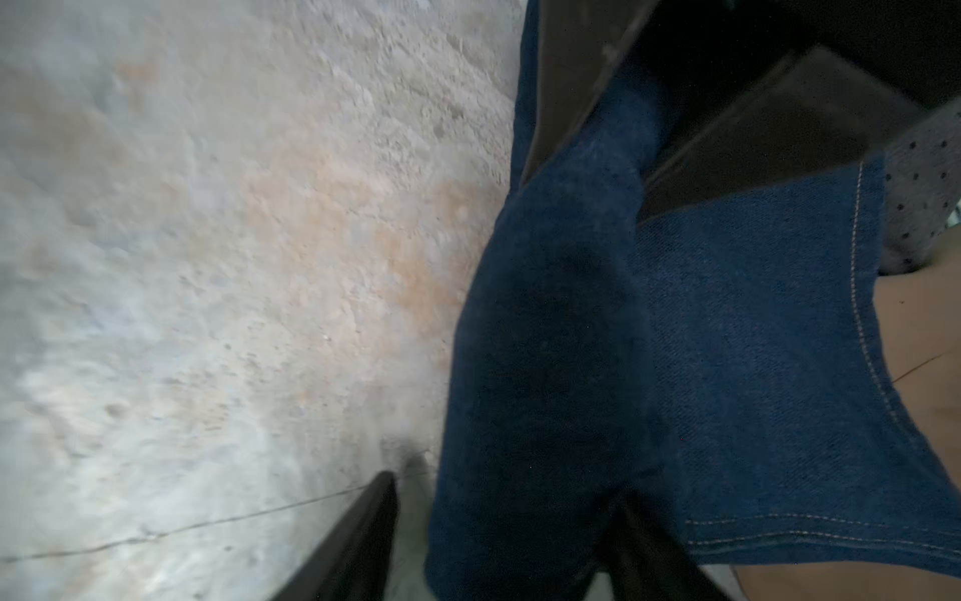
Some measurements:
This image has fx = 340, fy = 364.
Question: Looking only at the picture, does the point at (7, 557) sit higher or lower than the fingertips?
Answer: Lower

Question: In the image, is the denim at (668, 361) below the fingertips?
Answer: No

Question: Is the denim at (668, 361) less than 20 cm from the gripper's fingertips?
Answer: Yes

